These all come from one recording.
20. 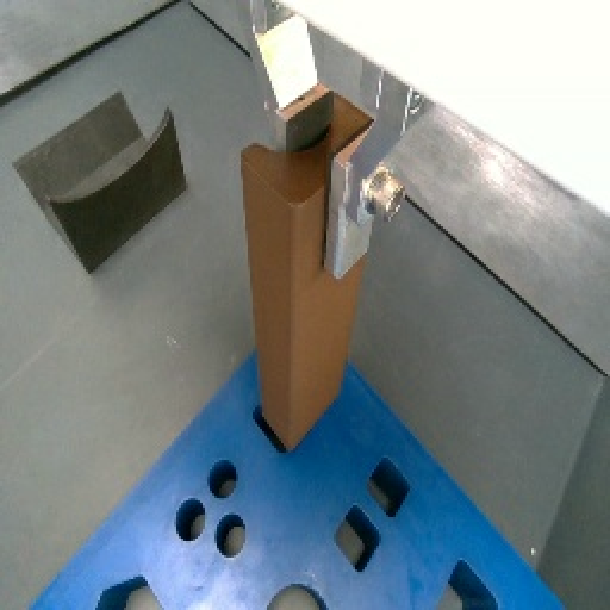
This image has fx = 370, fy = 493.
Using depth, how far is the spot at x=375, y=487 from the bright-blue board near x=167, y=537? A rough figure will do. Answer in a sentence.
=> The actual distance between the spot at x=375, y=487 and the bright-blue board near x=167, y=537 is close to 6 inches.
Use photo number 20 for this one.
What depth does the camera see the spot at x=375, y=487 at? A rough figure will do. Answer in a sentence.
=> Along the camera's viewing axis, the spot at x=375, y=487 is 11 inches out.
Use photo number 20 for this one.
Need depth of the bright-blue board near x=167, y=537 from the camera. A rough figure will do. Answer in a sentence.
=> The depth at the bright-blue board near x=167, y=537 is 9 inches.
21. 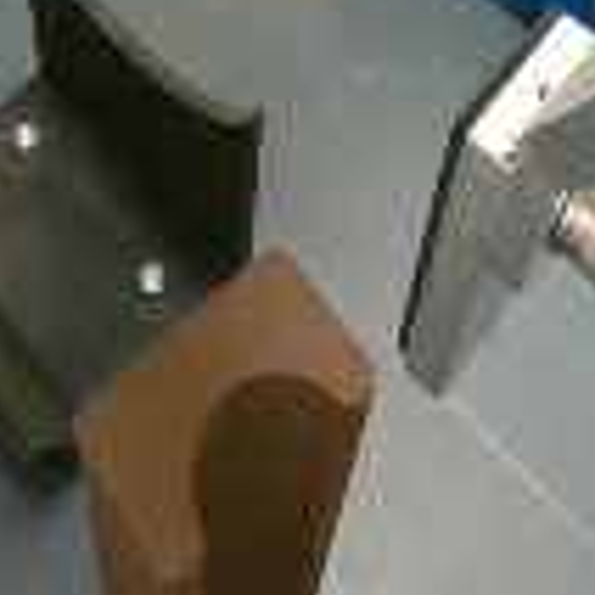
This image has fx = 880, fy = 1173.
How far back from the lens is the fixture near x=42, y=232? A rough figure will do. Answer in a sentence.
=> Along the camera's viewing axis, the fixture near x=42, y=232 is 13 inches out.
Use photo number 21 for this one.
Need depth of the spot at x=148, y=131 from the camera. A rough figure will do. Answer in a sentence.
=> Along the camera's viewing axis, the spot at x=148, y=131 is 13 inches out.
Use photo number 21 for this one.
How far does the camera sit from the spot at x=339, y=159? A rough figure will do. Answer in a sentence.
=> The depth at the spot at x=339, y=159 is 15 inches.
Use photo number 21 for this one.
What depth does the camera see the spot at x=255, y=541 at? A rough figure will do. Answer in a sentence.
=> Relative to the camera, the spot at x=255, y=541 sits at a depth of 8 inches.
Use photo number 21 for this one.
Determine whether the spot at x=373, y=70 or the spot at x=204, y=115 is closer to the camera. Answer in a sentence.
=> Of the spot at x=373, y=70 and the spot at x=204, y=115, nearest the camera position is the spot at x=204, y=115.
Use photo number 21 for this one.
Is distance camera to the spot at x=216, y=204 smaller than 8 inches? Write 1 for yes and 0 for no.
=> 0
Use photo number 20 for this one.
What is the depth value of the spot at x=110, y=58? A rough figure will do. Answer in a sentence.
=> Along the camera's viewing axis, the spot at x=110, y=58 is 19 inches out.
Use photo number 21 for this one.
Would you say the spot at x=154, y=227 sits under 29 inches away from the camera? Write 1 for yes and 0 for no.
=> 1
